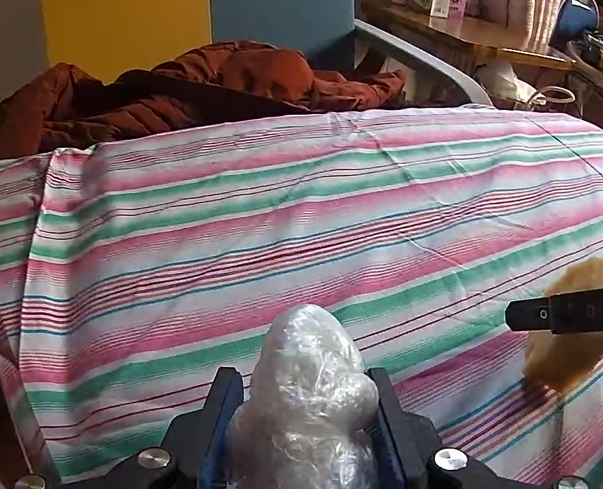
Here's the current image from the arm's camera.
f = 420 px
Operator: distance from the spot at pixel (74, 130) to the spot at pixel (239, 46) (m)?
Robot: 0.302 m
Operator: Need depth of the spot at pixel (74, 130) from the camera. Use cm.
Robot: 49.2 cm
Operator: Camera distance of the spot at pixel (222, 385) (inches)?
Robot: 4.1 in
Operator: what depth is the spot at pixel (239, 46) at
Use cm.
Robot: 63.7 cm
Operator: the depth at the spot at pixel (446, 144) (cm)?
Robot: 48.4 cm
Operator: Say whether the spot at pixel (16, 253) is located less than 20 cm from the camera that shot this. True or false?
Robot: false
